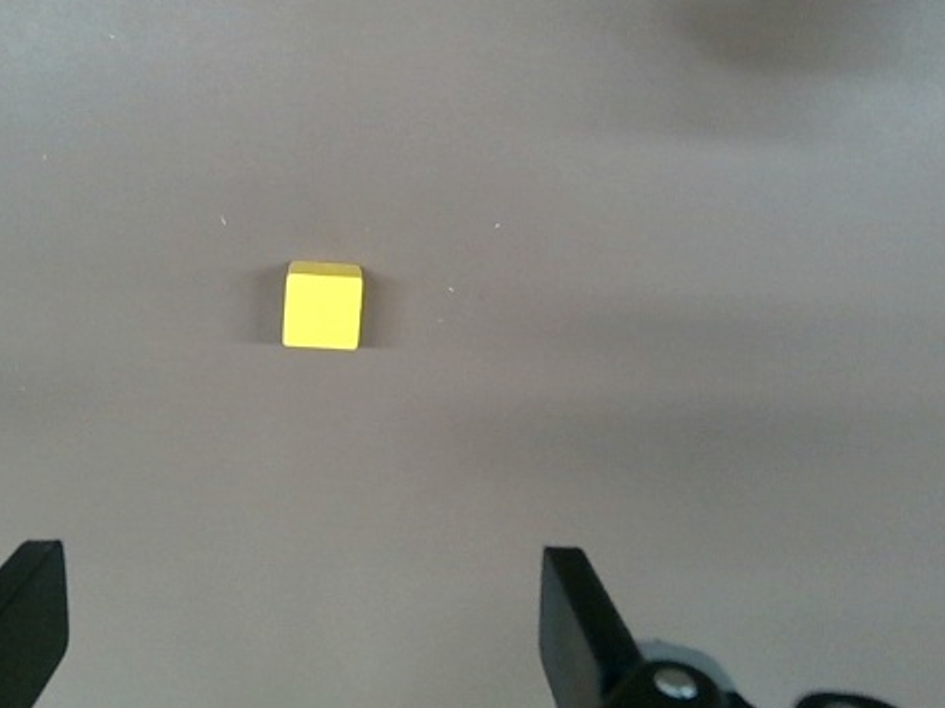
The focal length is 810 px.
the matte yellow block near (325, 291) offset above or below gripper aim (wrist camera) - Up 5 mm
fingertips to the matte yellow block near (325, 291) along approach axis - 369 mm
